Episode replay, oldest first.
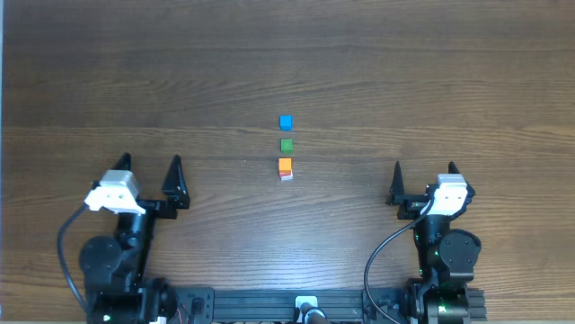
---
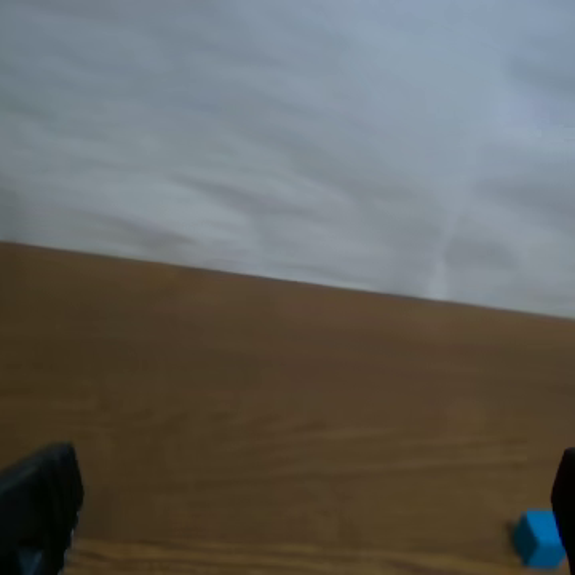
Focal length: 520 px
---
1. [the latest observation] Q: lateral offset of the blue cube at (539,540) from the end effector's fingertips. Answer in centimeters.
Right: 14.7 centimeters
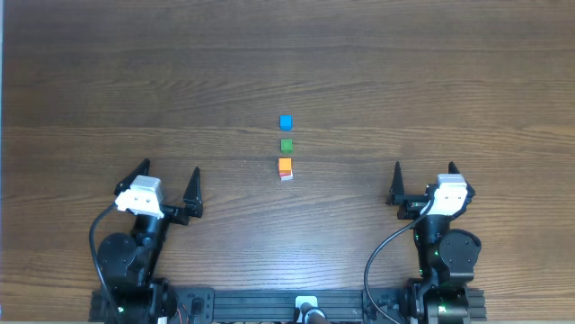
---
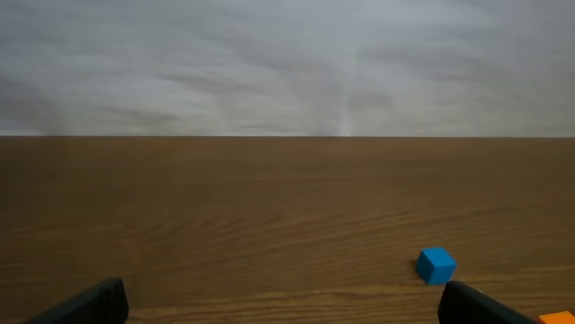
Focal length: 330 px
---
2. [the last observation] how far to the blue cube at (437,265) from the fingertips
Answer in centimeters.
Approx. 29.1 centimeters
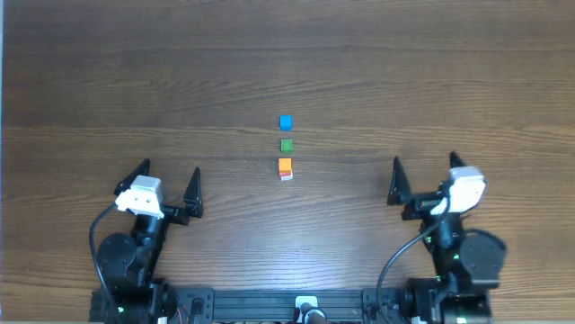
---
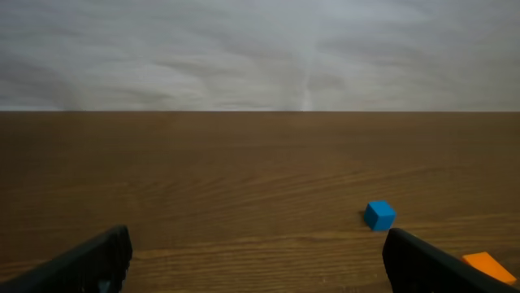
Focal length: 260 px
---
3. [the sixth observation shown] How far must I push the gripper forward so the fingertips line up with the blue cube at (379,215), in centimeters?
Approx. 19.8 centimeters
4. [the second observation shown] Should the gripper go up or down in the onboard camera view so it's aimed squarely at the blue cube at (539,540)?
Down
